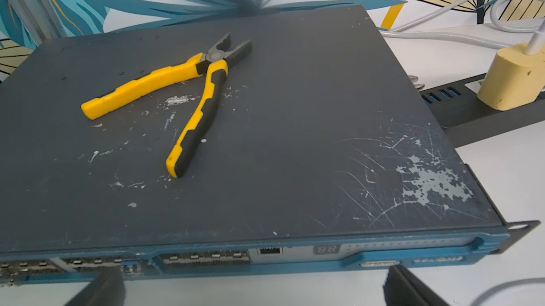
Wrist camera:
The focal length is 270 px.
Q: How far is the scratched grey-blue network switch seen at x=202, y=142 beyond where the jaws currently end, along the gripper axis? Reply in plain English.
A: In the gripper's forward direction, the gap from the tips to the scratched grey-blue network switch seen at x=202, y=142 measures 12.7 cm.
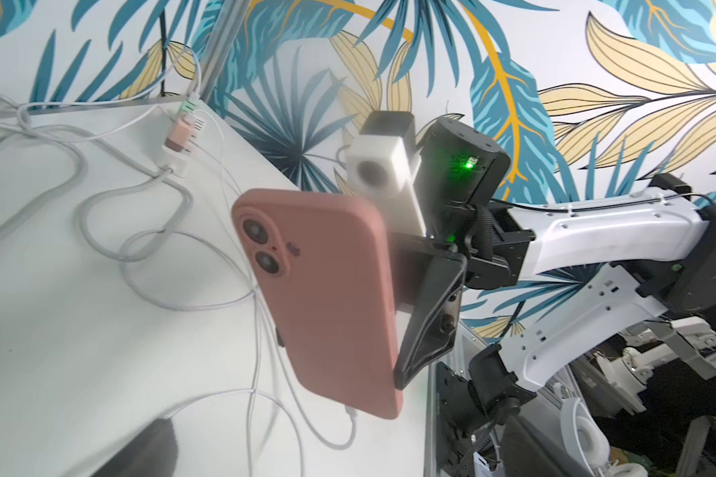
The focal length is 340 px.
Q: How far is the pink phone seen at x=325, y=279 beyond where the jaws currently end, along the gripper axis? Reply in plain English.
A: In the gripper's forward direction, the gap from the tips to the pink phone seen at x=325, y=279 measures 7.3 cm.
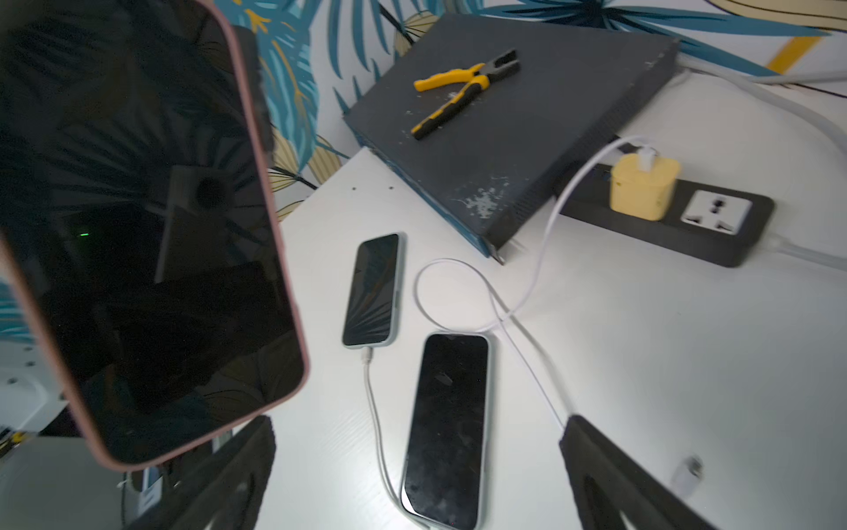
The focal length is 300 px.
Q: How far is the black power strip beyond where the jaws currently end, along the gripper axis? Reply in plain English.
A: In the gripper's forward direction, the gap from the tips to the black power strip measures 15.7 cm.
